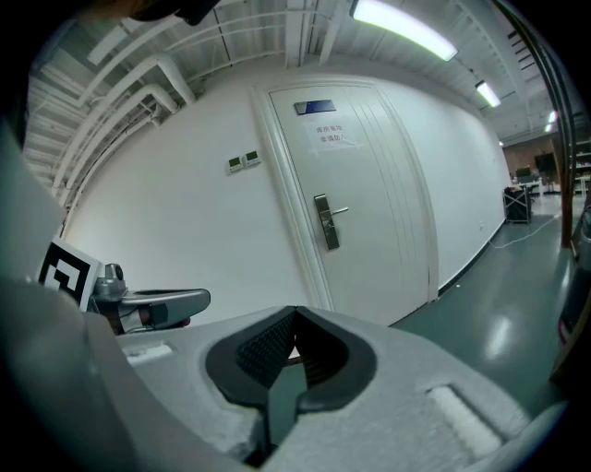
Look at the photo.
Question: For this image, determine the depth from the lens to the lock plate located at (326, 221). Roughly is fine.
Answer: roughly 80 cm

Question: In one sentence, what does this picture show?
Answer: It shows a gripper's wide-angle view of a closed door in a white wall, inside a room with exposed ceiling pipes.

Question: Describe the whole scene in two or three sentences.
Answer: A fisheye view looks past a gripper with dark, ridged fingers towards a pale wall and a closed door in an indoor space. White pipes and bright strip lights run overhead, and a smooth greenish floor stretches away to the right. Furniture and other items can be seen in the far background.

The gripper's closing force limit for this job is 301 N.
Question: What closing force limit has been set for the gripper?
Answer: 301 N

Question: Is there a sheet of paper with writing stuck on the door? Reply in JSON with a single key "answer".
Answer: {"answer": "yes"}

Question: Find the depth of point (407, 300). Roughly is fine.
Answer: roughly 89 cm

